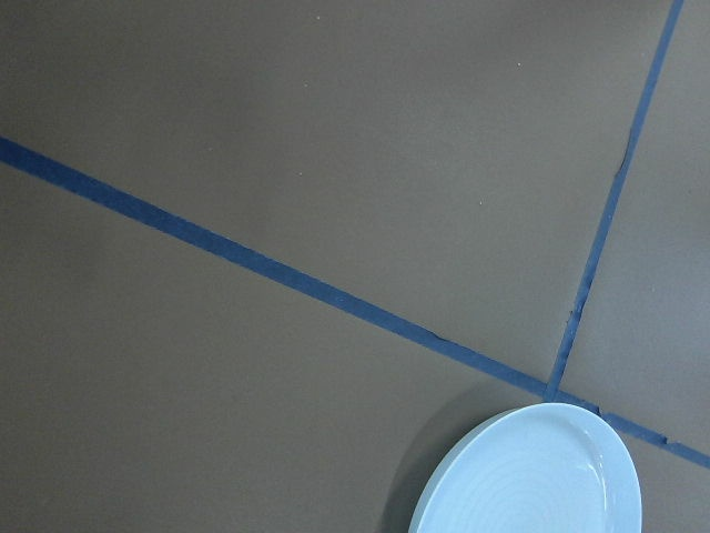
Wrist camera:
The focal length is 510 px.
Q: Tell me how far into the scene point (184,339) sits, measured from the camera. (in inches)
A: around 9.8 in
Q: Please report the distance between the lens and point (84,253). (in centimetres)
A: around 23.2 cm
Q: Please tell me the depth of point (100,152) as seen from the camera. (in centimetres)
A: around 23.2 cm
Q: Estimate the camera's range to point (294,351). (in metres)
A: around 0.272 m
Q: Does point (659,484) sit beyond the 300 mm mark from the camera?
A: yes
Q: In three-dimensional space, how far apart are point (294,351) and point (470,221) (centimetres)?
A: around 13.3 cm
